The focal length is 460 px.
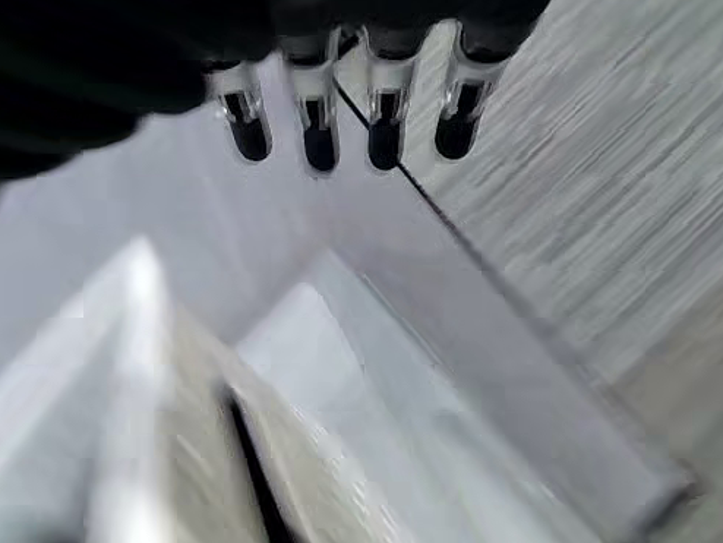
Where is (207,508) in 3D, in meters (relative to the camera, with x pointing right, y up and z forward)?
(-0.031, -0.047, 0.092)

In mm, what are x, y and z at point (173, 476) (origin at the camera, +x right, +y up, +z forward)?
(-39, -42, 95)

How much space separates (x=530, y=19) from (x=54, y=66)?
0.056 metres

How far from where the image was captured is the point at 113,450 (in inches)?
4.21

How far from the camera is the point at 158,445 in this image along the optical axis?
0.104 meters

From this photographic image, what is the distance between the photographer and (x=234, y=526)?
0.093m

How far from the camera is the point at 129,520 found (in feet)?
0.261

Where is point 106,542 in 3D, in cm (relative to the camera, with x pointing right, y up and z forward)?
(-4.3, -4.5, 7.6)

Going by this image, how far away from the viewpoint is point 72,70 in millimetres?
48

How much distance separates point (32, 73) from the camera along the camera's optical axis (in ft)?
0.154

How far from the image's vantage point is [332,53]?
0.147m

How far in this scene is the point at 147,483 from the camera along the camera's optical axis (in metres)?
0.090

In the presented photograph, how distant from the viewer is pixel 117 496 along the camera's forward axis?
0.085 m
